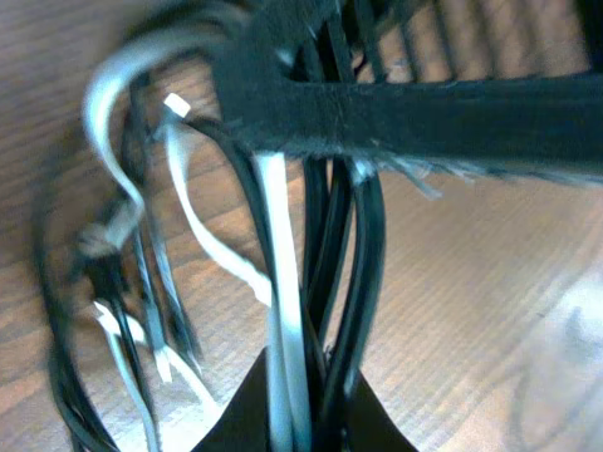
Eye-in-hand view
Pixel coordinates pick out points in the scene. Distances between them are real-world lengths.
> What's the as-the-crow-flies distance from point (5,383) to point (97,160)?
About 0.111 meters
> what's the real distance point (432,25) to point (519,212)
About 0.163 meters
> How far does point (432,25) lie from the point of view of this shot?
About 0.320 meters
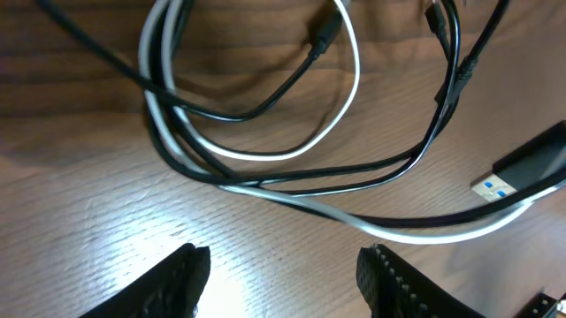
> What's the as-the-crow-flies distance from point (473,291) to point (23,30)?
About 0.445 meters
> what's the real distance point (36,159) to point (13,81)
About 0.032 meters
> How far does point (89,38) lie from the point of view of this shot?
About 0.122 meters
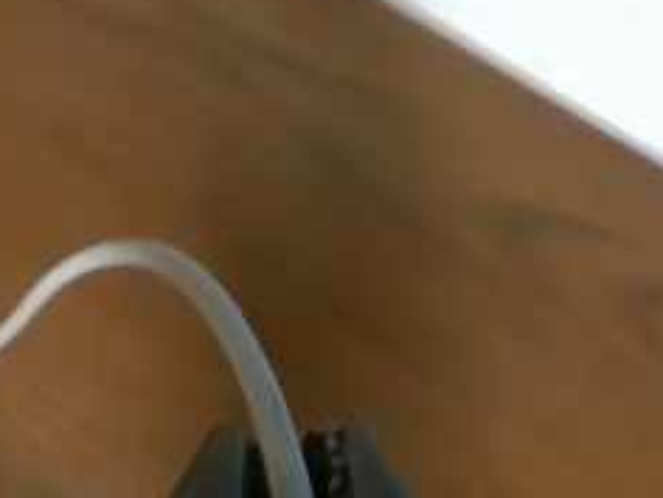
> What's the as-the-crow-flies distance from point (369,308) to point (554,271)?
About 0.117 meters
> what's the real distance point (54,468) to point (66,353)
About 0.054 meters
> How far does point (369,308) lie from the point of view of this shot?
About 0.497 meters
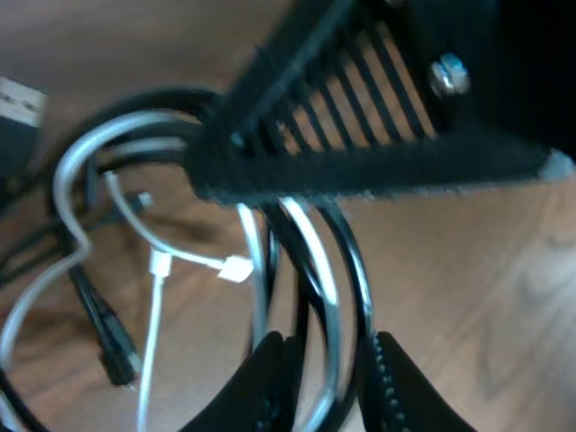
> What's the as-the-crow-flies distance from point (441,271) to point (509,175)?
About 0.286 meters
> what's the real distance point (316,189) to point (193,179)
About 0.032 meters
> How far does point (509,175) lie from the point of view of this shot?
About 0.064 meters
